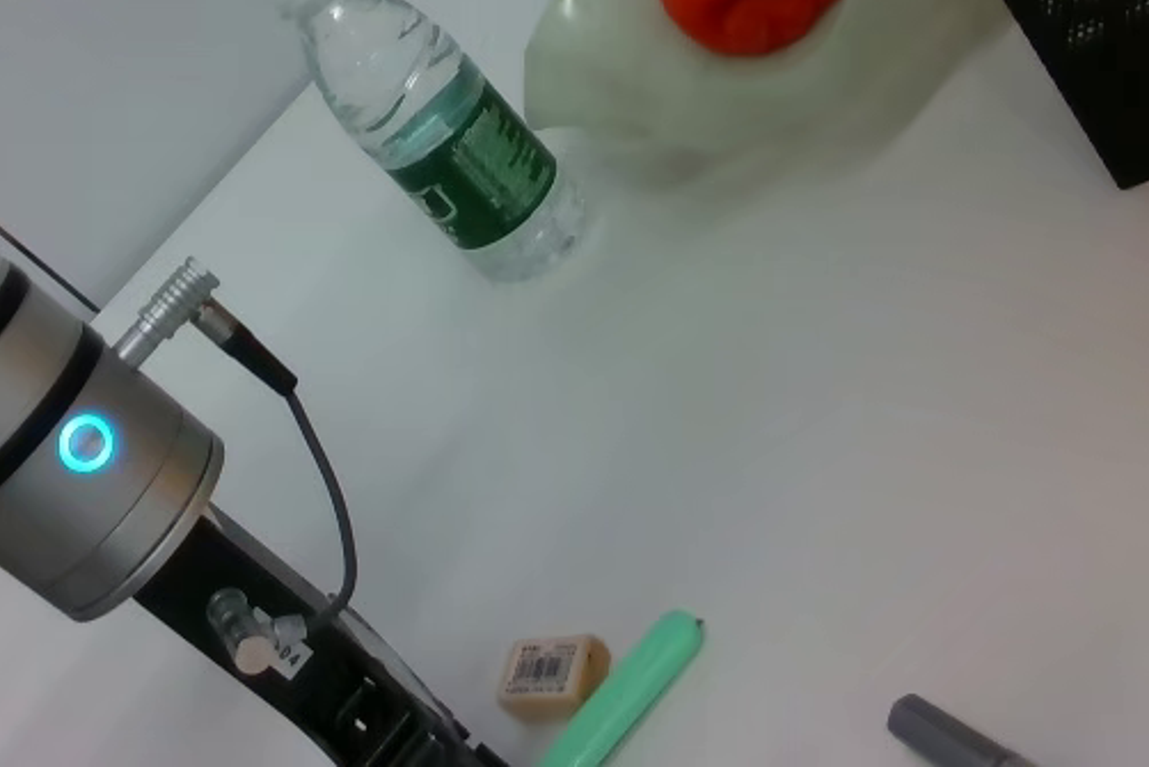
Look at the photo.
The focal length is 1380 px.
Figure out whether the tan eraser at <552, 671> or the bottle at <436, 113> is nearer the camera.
tan eraser
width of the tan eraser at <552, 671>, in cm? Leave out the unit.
3.3
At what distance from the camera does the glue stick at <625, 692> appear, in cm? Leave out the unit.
41.0
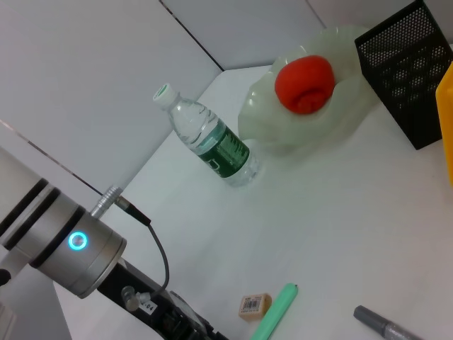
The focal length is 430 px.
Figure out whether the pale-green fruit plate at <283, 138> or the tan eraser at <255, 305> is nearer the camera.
tan eraser
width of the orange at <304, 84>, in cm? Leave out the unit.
8.5
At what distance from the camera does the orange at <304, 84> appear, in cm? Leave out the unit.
60.1
